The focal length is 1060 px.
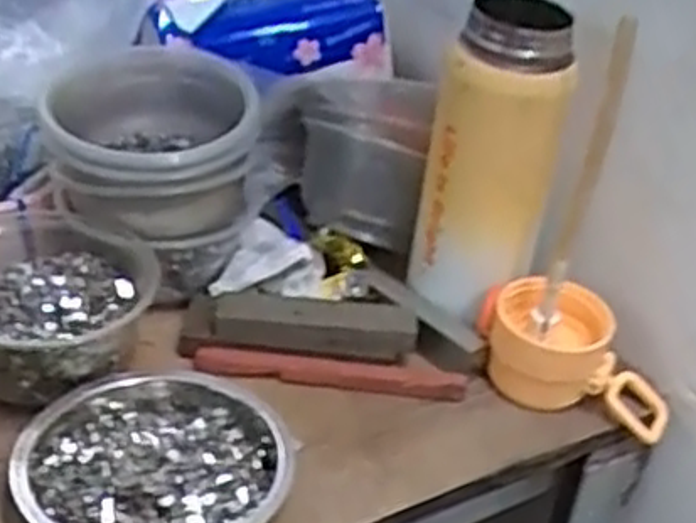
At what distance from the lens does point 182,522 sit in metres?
0.469

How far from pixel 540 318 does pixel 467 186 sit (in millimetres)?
83

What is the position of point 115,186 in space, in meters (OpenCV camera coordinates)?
(-0.127, -0.041, 0.594)

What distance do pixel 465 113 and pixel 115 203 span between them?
202 millimetres

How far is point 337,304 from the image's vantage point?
624mm

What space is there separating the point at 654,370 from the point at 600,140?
0.524ft

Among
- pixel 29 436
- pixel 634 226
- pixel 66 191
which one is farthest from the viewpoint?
pixel 66 191

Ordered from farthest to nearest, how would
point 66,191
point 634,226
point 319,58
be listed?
point 319,58 > point 66,191 > point 634,226

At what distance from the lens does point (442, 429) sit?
0.574 meters

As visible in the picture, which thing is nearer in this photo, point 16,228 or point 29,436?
point 29,436

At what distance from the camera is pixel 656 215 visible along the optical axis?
55.8 centimetres

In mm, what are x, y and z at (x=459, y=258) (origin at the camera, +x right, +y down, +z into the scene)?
(65, -1, 619)

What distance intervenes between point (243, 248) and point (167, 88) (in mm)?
127

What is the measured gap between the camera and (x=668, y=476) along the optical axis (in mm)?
627

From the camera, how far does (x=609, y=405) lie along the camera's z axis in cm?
58.3

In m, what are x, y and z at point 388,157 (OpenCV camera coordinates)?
(0.025, -0.064, 0.662)

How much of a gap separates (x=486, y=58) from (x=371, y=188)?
0.499 feet

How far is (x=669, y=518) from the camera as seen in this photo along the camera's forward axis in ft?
2.092

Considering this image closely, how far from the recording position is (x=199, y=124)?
0.678m

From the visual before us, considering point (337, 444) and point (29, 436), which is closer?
point (29, 436)

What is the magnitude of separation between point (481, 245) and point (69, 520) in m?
0.274

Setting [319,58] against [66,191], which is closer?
[66,191]

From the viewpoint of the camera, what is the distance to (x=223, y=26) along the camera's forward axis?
674 millimetres
